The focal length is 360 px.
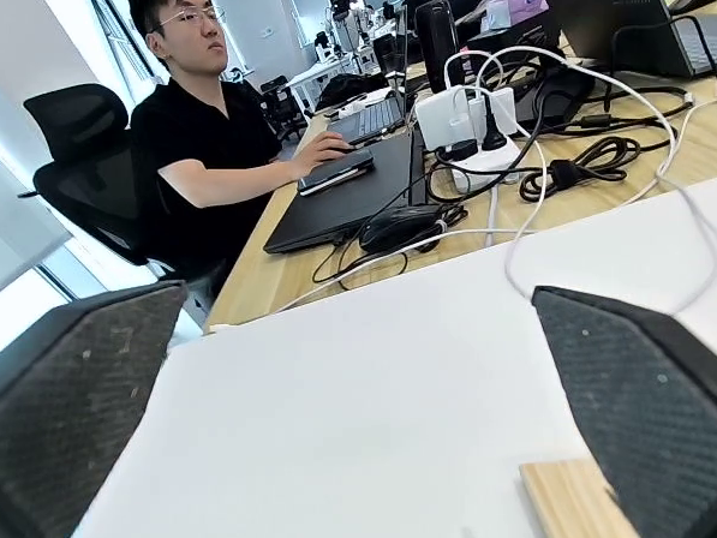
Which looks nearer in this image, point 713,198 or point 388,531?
point 388,531

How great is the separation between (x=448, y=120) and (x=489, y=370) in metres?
0.420

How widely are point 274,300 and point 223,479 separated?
228 mm

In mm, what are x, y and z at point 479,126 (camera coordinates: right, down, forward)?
(175, -205, 534)

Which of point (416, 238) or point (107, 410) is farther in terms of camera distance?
point (416, 238)

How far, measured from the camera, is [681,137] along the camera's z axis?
1.355ft

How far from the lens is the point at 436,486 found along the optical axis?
211 millimetres

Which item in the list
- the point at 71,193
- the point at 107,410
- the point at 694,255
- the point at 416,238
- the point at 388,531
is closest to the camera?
the point at 107,410

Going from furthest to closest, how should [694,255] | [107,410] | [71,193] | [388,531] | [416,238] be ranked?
[71,193]
[416,238]
[694,255]
[388,531]
[107,410]

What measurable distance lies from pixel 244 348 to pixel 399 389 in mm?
201

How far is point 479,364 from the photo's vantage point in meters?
0.266

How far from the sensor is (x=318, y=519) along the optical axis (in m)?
0.223

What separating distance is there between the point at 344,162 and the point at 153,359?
2.192 feet

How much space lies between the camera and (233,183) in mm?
864

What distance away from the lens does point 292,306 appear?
1.442 feet

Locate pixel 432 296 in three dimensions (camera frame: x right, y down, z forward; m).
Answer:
(0.071, 0.026, 0.344)

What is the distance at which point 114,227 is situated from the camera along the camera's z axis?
89.0 cm

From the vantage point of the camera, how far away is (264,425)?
30.1 centimetres

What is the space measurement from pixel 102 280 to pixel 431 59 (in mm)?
1391

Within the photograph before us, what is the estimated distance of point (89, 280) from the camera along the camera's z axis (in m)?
1.427

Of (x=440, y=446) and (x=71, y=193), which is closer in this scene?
(x=440, y=446)

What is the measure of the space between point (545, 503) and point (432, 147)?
51.9 cm

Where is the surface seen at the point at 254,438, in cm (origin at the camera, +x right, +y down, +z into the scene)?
(-8.6, 14.0, 29.4)
